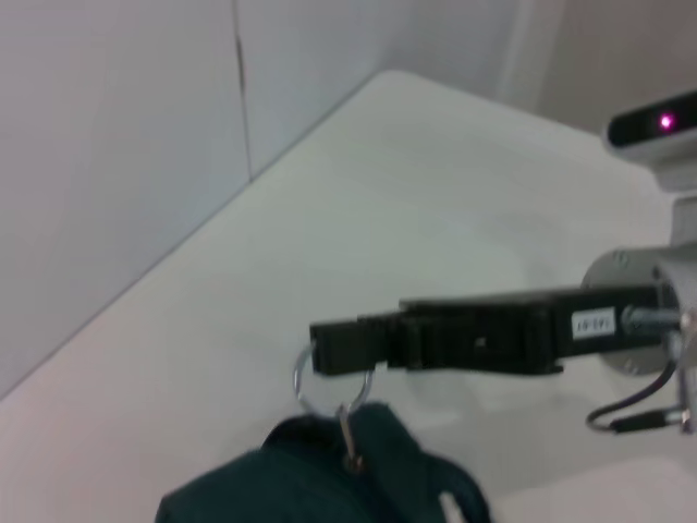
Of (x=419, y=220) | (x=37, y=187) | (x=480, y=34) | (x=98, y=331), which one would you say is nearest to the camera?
(x=37, y=187)

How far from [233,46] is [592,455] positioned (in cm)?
39.3

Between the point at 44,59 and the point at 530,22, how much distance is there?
0.994 metres

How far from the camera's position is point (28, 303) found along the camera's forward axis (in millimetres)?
449

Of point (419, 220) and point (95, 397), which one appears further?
point (419, 220)

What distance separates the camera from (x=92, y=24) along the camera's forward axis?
388 millimetres

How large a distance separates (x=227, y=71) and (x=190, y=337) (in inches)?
8.15

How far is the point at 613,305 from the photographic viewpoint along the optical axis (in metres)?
0.313

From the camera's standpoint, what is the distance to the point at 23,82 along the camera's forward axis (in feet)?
1.202

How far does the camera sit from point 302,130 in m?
0.661

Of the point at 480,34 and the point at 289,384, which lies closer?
the point at 289,384

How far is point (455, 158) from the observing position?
66.2 centimetres

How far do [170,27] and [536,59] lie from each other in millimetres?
1014

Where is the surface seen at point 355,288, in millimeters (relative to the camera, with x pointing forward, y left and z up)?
(548, -12, -19)

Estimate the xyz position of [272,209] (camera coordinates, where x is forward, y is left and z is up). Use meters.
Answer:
(0.601, 0.062, 0.050)

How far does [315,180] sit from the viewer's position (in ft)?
2.068

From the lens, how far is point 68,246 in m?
0.455
